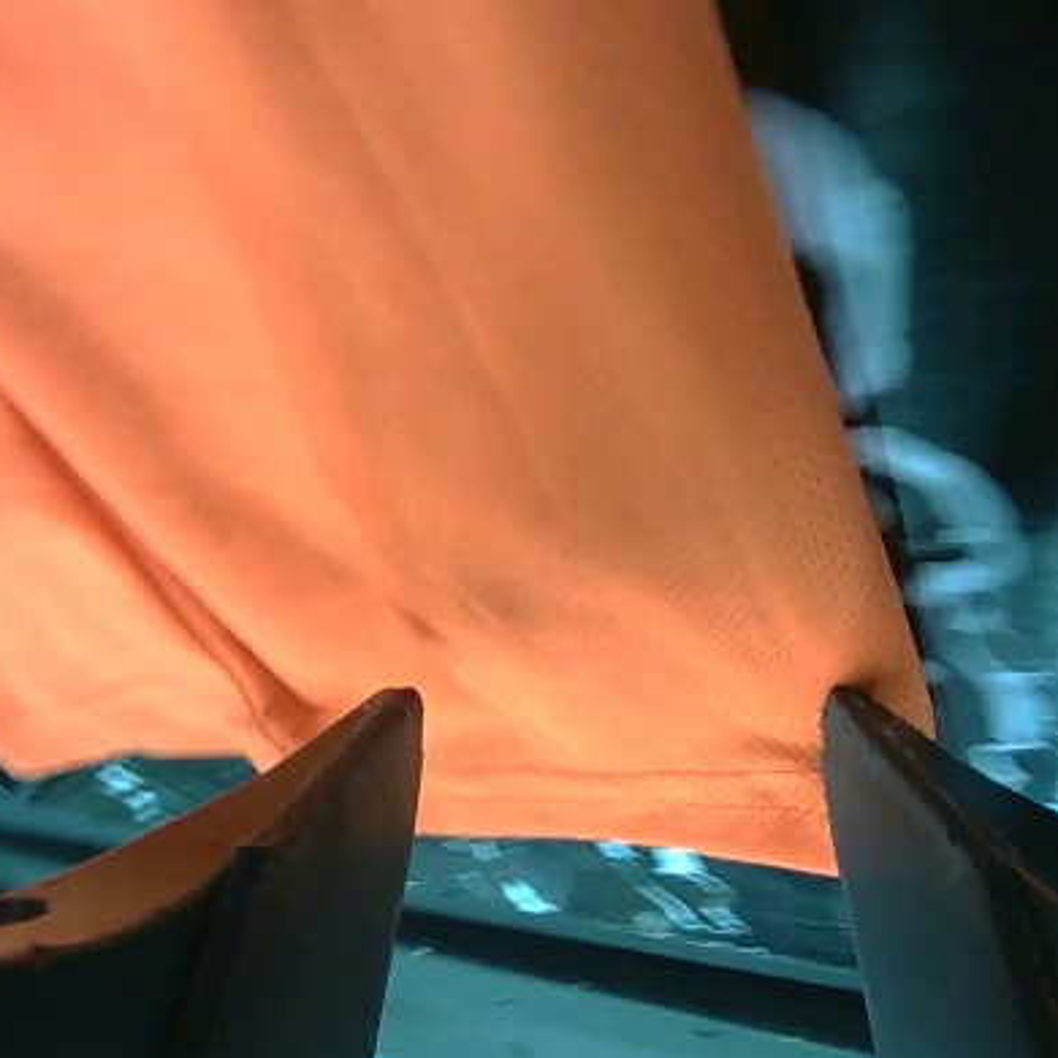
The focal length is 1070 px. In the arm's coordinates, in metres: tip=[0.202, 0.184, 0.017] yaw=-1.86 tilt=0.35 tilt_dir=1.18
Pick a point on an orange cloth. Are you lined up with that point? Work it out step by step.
Orange cloth: at (280, 313)
Where the gripper would land: (633, 682)
Error right in the picture ~ -0.046 m
Error up in the picture ~ 0.050 m
Picture right, in the arm's axes = (cos(yaw), sin(yaw)) = (cos(-1.86), sin(-1.86)) = (-0.285, -0.958)
Picture up, in the arm's axes = (-sin(yaw), cos(yaw)) = (0.958, -0.285)
Move = error right * picture right + error up * picture up = -0.046 * (-0.285, -0.958) + 0.050 * (0.958, -0.285) = (0.061, 0.030) m
Target = tip + move = (0.202, 0.184) + (0.061, 0.030) = (0.263, 0.214) m
Distance to move = sqrt(0.061**2 + 0.030**2) = 0.068 m
Lined up (within 0.02 m)? 0.068 >= 0.02, so no
